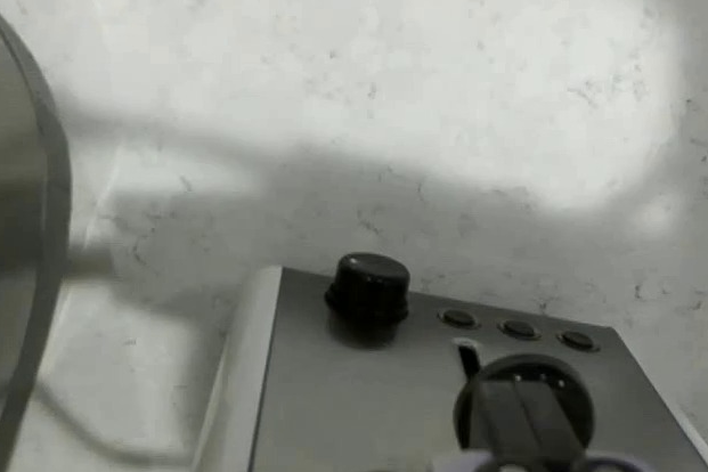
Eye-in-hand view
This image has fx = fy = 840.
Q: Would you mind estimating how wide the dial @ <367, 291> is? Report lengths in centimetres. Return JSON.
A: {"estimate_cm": 2.6}
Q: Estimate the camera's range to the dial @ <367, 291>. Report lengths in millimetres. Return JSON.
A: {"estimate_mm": 279}
